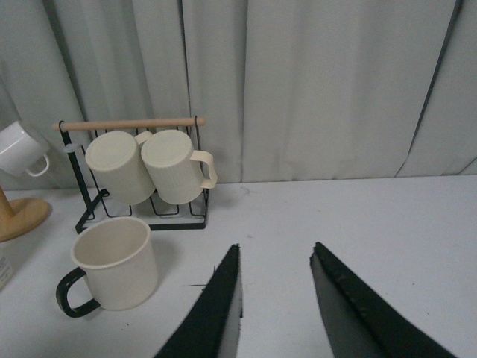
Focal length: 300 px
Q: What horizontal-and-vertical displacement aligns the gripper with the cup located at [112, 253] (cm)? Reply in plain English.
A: The lateral and vertical move bringing the gripper in line with the cup located at [112, 253] is 19 cm to the left and 22 cm down.
